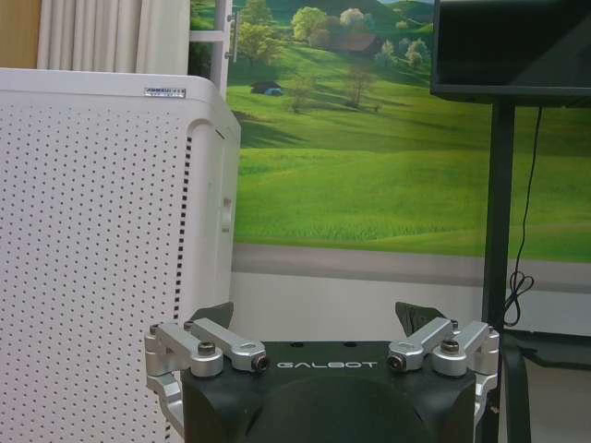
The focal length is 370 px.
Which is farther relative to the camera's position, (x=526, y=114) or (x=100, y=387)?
(x=526, y=114)

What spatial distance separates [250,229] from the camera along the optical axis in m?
1.069

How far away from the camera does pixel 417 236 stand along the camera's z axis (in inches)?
40.95

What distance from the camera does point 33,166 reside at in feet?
1.985

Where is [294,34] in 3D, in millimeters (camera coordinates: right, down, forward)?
(-5, -571, 1079)

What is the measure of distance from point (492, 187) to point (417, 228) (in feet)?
0.723

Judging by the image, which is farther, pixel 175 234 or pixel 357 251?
pixel 357 251

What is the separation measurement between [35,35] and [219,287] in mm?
848

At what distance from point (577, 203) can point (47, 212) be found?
4.185 feet

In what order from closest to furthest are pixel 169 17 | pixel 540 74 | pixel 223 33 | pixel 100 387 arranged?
1. pixel 100 387
2. pixel 540 74
3. pixel 169 17
4. pixel 223 33

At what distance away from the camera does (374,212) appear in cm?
104.9

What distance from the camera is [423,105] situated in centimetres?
105.0

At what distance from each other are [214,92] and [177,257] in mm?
289

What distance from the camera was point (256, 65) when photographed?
3.553 ft

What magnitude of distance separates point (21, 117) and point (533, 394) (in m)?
1.363

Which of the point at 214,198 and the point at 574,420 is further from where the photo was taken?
the point at 574,420

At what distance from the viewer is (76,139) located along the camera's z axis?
60.3cm

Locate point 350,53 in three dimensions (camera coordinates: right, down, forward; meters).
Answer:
(0.161, -0.510, 1.067)

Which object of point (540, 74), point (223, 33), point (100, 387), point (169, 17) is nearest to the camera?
point (100, 387)

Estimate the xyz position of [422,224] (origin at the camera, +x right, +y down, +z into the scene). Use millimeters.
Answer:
(362, -4, 1040)

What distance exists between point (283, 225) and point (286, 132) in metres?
0.274

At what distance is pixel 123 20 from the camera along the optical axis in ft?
3.177

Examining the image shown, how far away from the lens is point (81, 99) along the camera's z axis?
60.5 cm
